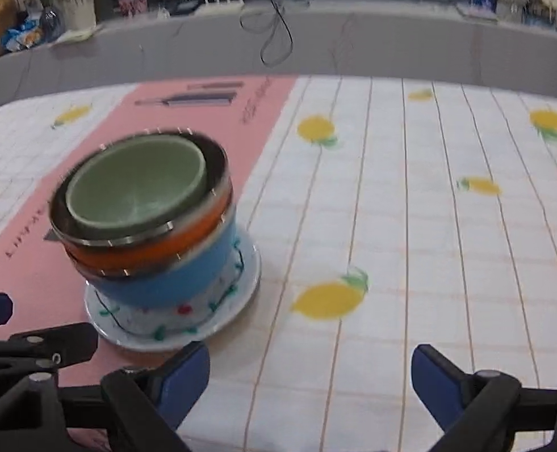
**From the camera, how far is the surface at [57, 348]? Answer in inches. Digits only.**
6.2

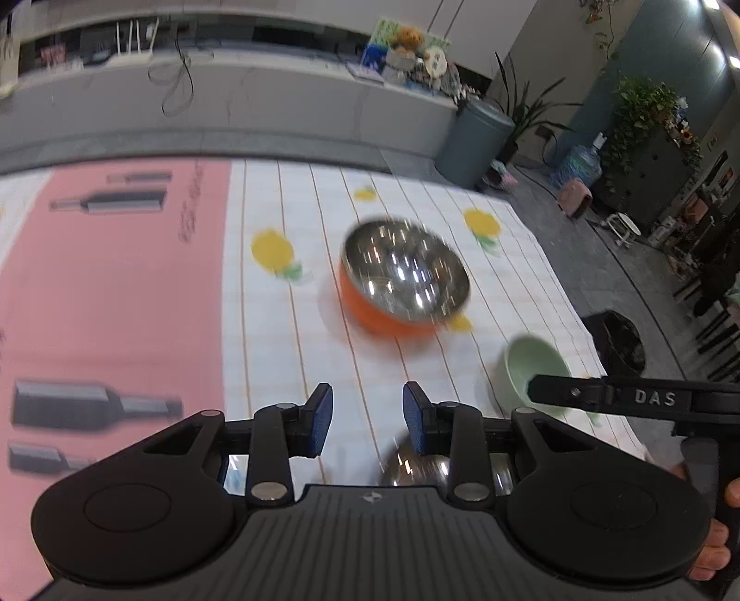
**From the camera, how far is the surface at [414, 62]? Answer in inches. Digits only.**
51.3

